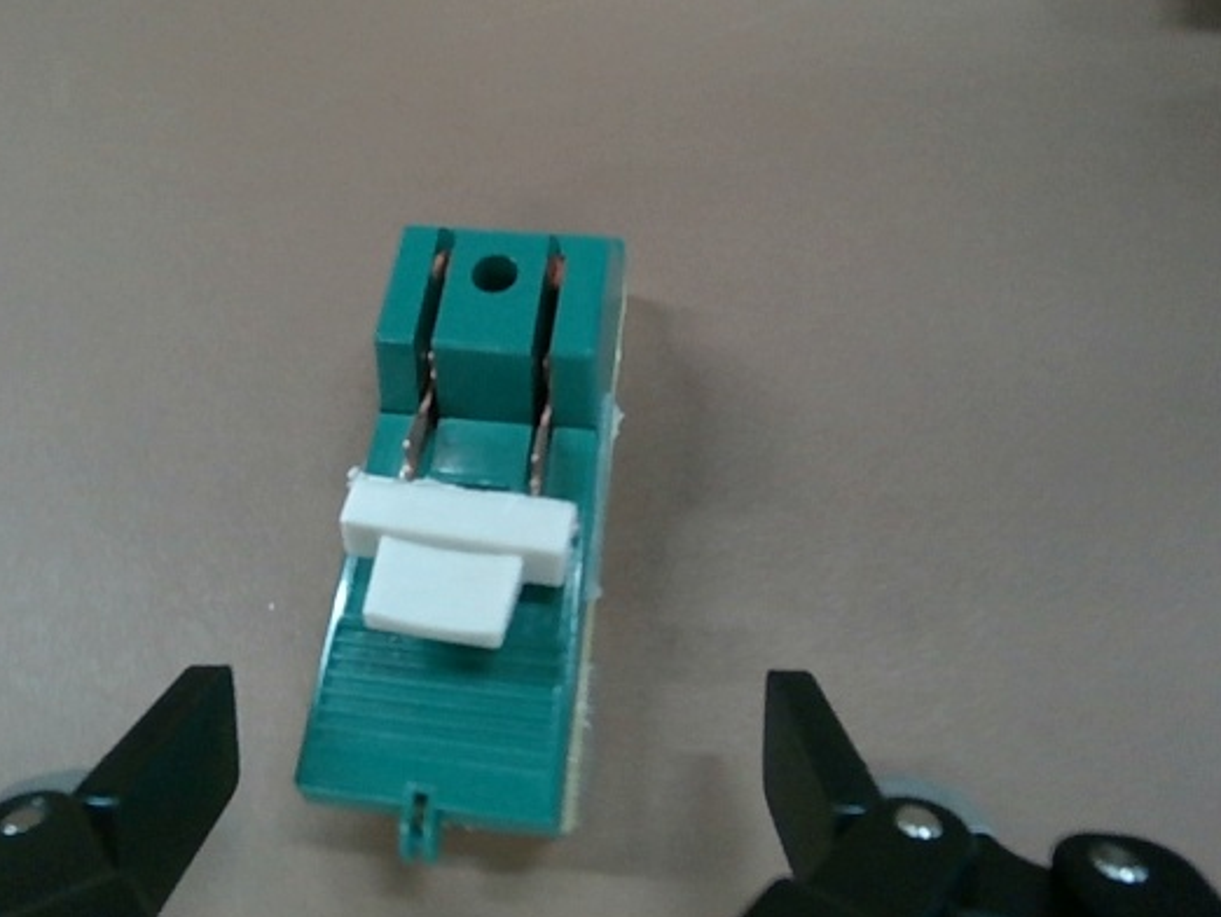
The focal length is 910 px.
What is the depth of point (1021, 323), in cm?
21.4
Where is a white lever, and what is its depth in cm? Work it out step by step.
Location: (452, 557)
Edges: (371, 582), (516, 605)
Span in the image = √((516 - 371)² + (605 - 582)²) = 147 px
Real span ≈ 2.3 cm
Depth = focal length · real span / span in the image = 910 · 2.3 / 147 = 14.2 cm
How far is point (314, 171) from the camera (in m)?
0.25
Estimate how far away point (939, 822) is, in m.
0.10
